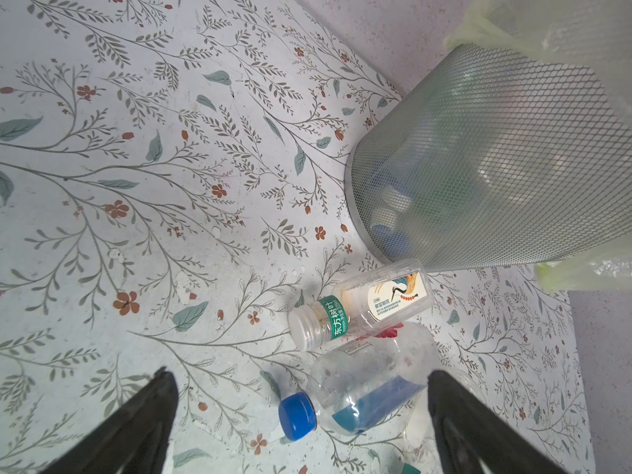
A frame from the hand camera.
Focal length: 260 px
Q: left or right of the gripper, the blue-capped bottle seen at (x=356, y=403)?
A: right
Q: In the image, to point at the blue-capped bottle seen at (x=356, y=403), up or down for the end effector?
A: down
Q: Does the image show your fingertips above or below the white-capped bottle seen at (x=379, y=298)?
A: below
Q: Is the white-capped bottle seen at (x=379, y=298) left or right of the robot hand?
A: right
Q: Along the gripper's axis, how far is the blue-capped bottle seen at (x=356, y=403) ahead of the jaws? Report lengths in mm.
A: ~81 mm
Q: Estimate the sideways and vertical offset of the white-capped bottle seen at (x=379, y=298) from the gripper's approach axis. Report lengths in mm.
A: 78 mm to the right / 90 mm down
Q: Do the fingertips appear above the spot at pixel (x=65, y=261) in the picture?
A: no
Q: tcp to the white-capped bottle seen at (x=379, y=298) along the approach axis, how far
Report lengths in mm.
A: ~155 mm
